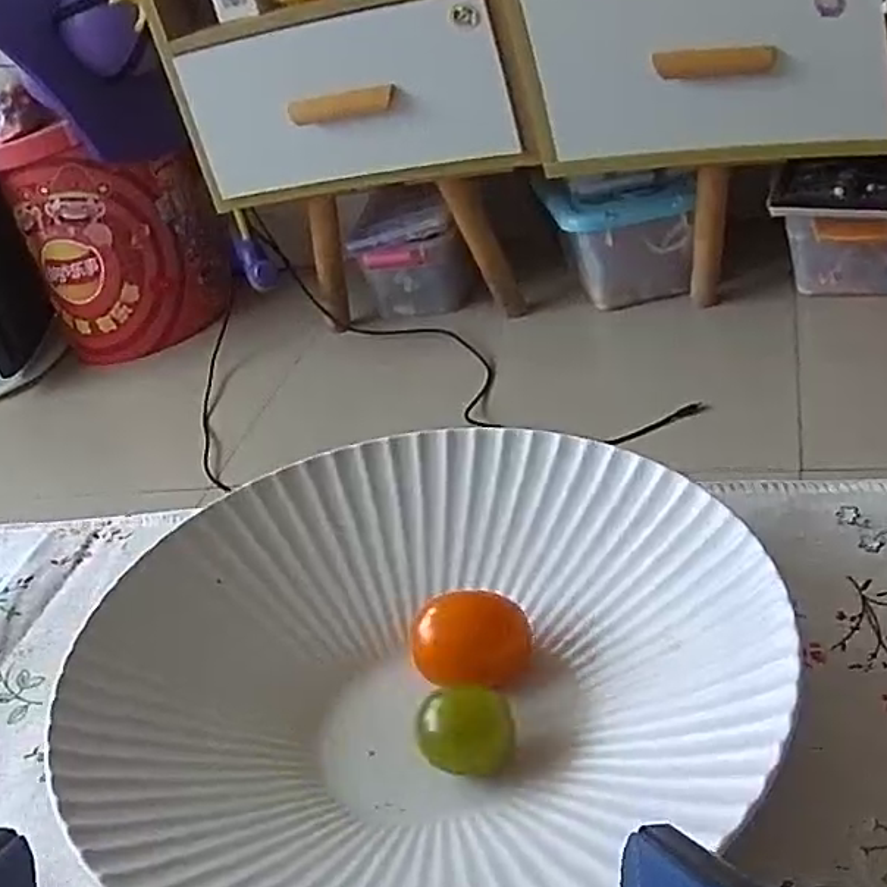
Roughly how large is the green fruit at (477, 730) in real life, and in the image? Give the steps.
Physical size ≈ 2.6 cm
Edges: (416, 730), (514, 730)
Size in pixels = 514 - 416 = 98 px
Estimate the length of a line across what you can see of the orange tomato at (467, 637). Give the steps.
Physical size ≈ 3.4 cm
Edges: (412, 635), (530, 641)
Size in pixels = √((530 - 412)² + (641 - 635)²) = 118 px
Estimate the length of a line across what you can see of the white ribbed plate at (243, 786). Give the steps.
Physical size ≈ 20.0 cm
Edges: (57, 804), (793, 620)
Size in pixels = √((793 - 57)² + (804 - 620)²) = 759 px
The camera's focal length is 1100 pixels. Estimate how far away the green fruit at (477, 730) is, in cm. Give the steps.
Depth = focal length × physical size / size in pixels = 1100 × 2.6 / 98 = 29.2 cm
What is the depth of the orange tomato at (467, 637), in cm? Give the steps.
Depth = focal length × physical size / size in pixels = 1100 × 3.4 / 118 = 31.7 cm
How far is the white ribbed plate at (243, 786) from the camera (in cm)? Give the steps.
Depth = focal length × physical size / size in pixels = 1100 × 20.0 / 759 = 29.0 cm
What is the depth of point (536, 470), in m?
0.35
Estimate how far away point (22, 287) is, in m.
1.41
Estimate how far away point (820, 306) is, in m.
1.06
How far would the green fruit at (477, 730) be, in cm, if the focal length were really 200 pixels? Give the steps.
Depth = focal length × physical size / size in pixels = 200 × 2.6 / 98 = 5.3 cm
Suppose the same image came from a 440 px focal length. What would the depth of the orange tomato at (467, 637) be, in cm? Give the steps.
Depth = focal length × physical size / size in pixels = 440 × 3.4 / 118 = 12.7 cm
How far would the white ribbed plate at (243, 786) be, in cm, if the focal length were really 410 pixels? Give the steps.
Depth = focal length × physical size / size in pixels = 410 × 20.0 / 759 = 10.8 cm
